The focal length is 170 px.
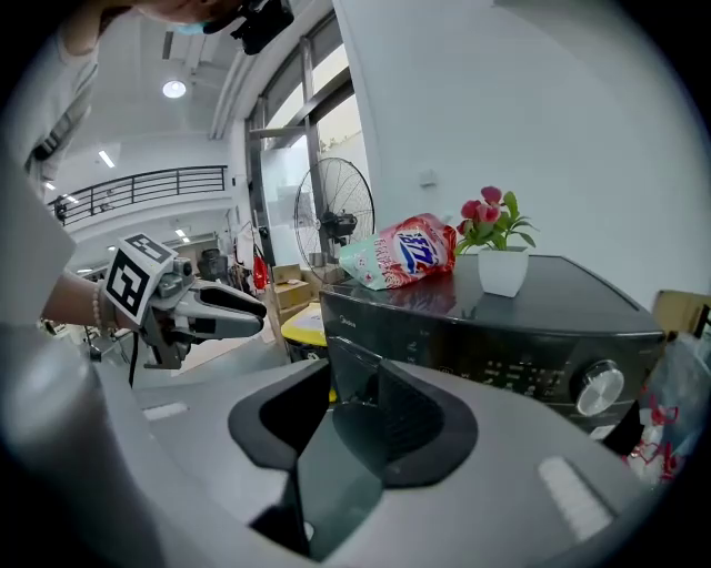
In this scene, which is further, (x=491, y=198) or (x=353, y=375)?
(x=353, y=375)

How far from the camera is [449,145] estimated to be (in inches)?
24.84

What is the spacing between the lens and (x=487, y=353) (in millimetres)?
147

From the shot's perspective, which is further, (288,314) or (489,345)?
(288,314)

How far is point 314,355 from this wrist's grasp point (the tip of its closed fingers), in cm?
77.2

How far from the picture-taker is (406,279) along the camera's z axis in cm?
31.3

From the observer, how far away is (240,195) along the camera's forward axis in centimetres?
304.0

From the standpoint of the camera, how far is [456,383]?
0.223 ft

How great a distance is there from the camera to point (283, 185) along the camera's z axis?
167.7cm

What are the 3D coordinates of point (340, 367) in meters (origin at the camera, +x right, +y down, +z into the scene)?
(-0.033, 0.222, 0.391)

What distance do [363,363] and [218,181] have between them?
5280 mm

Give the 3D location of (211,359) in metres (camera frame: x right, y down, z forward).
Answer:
(-1.419, 0.809, 1.286)

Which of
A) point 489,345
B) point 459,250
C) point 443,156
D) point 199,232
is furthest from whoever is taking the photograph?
point 199,232

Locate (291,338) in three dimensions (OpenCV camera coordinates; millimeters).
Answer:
(-302, 291, 766)

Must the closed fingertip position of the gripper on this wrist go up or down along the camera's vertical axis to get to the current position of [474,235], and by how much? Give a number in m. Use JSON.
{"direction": "up", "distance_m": 0.117}

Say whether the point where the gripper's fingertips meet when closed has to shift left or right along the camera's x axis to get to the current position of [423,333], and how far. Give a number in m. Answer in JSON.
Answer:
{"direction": "right", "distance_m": 0.097}

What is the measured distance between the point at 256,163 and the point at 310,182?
661 mm

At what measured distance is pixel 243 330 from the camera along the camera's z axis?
0.170 metres

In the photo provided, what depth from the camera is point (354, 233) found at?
3.506 ft

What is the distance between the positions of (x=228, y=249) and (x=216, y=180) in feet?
6.213

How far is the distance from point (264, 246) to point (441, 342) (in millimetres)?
2007

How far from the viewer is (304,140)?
5.426ft

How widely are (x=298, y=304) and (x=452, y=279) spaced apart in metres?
1.184

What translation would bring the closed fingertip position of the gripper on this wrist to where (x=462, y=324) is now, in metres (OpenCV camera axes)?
(0.129, -0.002, 0.059)

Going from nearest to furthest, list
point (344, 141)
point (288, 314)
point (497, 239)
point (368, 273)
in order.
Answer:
point (497, 239), point (368, 273), point (288, 314), point (344, 141)

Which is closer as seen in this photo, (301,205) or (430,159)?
(430,159)

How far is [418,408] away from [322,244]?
6.366 feet
